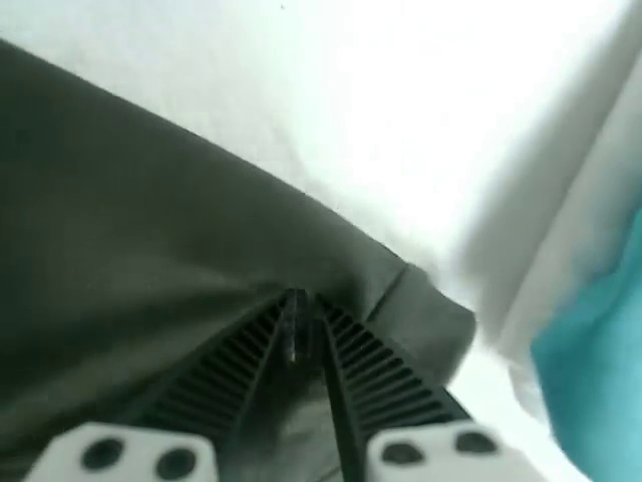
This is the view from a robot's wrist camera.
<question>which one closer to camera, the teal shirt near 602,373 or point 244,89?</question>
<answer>the teal shirt near 602,373</answer>
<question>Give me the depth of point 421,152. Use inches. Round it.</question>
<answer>approximately 5in</answer>
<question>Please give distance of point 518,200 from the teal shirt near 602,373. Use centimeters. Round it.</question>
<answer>approximately 6cm</answer>
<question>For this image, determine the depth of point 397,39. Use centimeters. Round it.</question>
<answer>approximately 13cm</answer>
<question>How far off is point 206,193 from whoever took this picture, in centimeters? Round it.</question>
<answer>approximately 13cm</answer>
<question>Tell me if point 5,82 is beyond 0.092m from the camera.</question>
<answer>yes</answer>
